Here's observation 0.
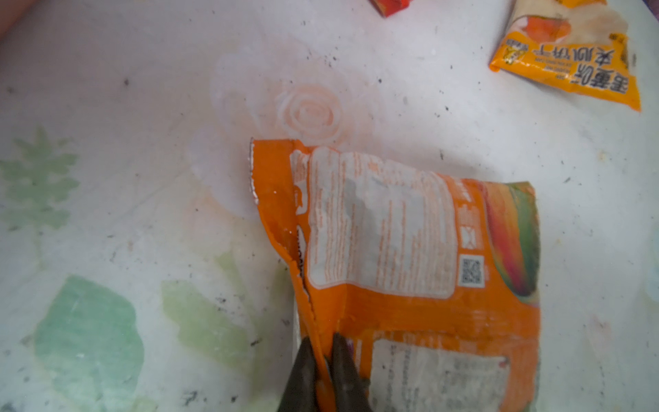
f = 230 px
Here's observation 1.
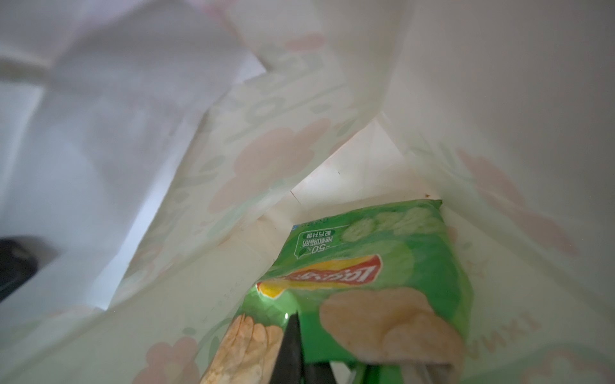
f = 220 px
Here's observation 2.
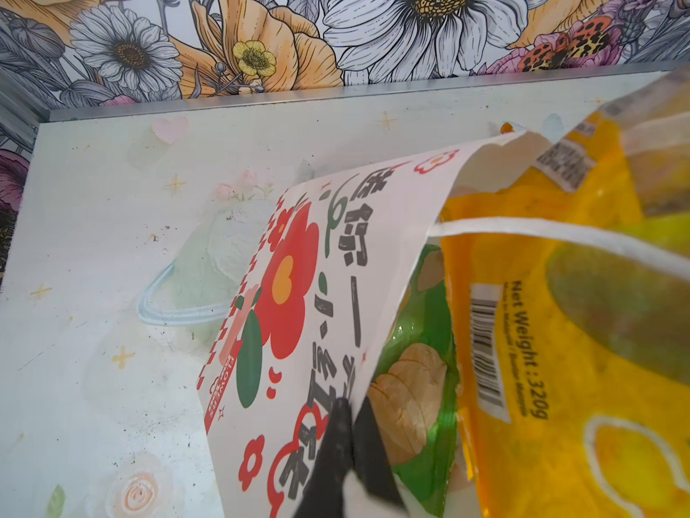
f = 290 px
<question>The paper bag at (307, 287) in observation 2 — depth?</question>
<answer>13.9 cm</answer>
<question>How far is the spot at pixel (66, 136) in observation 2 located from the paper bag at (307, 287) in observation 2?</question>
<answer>52.4 cm</answer>
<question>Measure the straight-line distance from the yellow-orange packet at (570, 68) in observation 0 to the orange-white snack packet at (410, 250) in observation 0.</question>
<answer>18.2 cm</answer>
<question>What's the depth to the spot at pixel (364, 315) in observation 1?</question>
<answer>8.2 cm</answer>
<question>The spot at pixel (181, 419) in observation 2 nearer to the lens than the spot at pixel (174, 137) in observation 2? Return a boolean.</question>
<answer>True</answer>
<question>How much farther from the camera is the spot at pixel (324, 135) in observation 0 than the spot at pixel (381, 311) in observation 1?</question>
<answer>4.0 cm</answer>
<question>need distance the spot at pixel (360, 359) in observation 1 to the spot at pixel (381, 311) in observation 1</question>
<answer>2.1 cm</answer>
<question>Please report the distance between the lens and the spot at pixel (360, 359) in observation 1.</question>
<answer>6.8 cm</answer>
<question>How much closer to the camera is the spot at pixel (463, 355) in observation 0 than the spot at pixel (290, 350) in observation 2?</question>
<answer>4.8 cm</answer>
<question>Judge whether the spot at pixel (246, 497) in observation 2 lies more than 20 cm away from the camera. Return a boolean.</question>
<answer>False</answer>
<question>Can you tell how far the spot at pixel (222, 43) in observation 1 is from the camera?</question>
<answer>5.1 cm</answer>
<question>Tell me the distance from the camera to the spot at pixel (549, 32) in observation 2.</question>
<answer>45.8 cm</answer>
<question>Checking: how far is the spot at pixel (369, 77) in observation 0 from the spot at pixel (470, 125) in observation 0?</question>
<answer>8.1 cm</answer>
